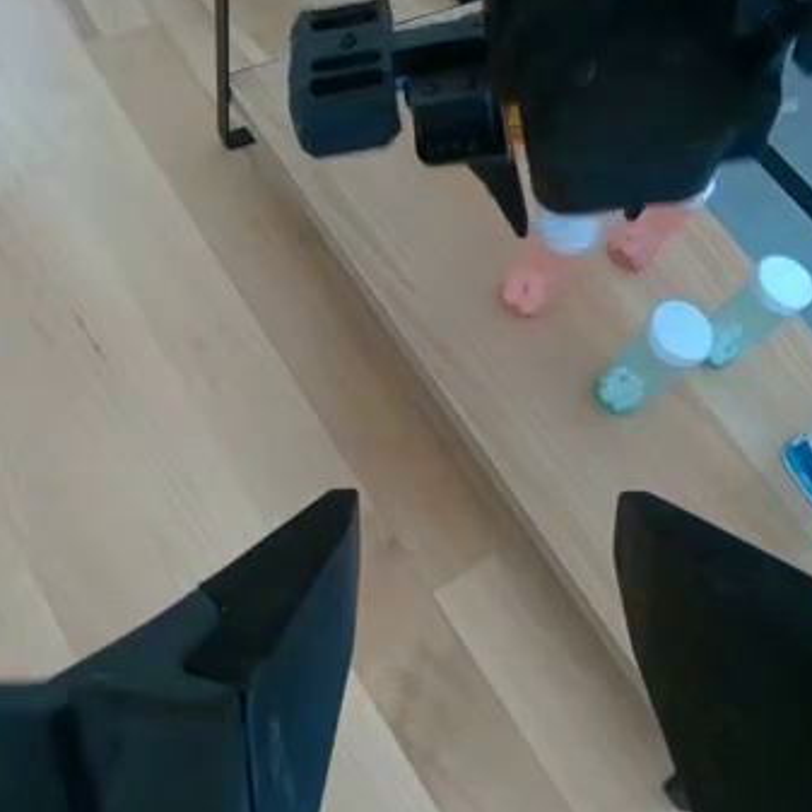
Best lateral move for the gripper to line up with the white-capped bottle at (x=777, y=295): right.
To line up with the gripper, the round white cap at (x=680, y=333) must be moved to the left in this image.
